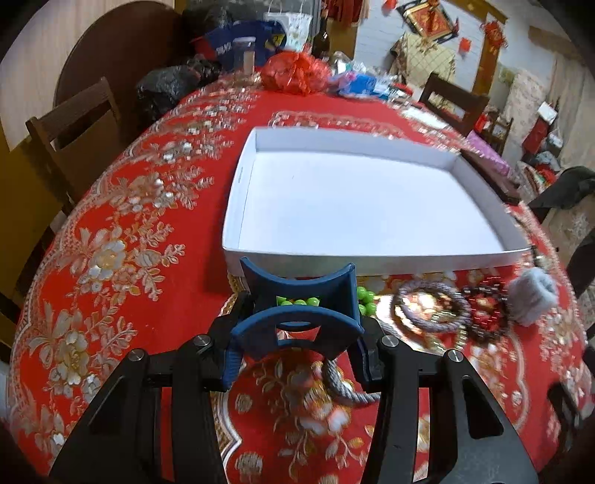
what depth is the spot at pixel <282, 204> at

8.9 in.

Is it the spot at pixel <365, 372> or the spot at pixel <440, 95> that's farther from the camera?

The spot at pixel <440, 95>.

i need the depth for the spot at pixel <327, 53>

26.7 in.

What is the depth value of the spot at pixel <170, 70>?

23.1 in.

